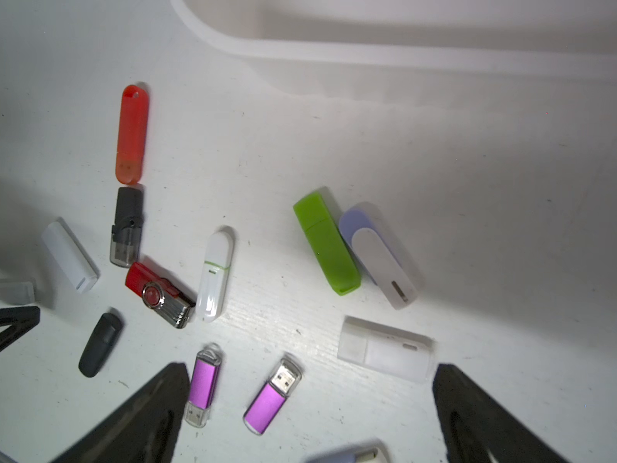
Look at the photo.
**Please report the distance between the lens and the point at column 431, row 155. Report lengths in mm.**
144 millimetres

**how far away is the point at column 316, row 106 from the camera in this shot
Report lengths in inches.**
6.1 inches

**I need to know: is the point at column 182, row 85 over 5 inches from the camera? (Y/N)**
Y

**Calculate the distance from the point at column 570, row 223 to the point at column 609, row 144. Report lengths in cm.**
3.8 centimetres

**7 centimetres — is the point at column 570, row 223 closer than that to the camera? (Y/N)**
N

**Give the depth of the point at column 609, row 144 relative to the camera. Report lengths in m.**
0.128 metres

